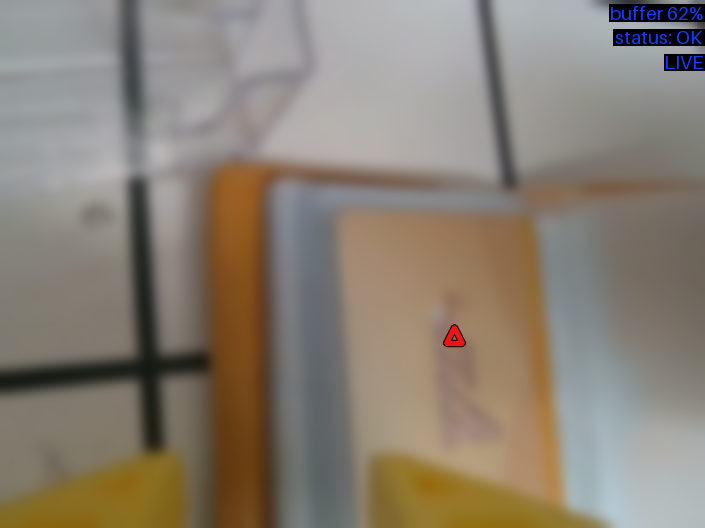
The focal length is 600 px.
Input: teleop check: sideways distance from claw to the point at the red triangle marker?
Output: right by 0.039 m
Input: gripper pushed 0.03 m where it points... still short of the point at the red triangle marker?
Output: yes
